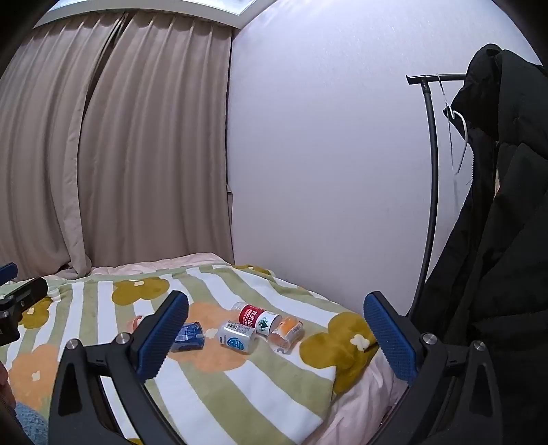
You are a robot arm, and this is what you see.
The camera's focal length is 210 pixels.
Tell me the distance between the spot at x=193, y=166 and the spot at x=329, y=134. I need it in centimetres.
=> 89.7
Please tell me the depth of the spot at x=193, y=166 as seen from the camera. I need it in centimetres.
=> 124.2
Taking the spot at x=246, y=294 as the reference, how far behind it is the spot at x=325, y=182 in depth in centimetres?
=> 17.1
Hey, which is nearer the camera, the spot at x=392, y=119 or the spot at x=329, y=134?
=> spot at x=392, y=119
Under 20 centimeters from the camera, the spot at x=171, y=328? Answer yes or no.
=> Yes.
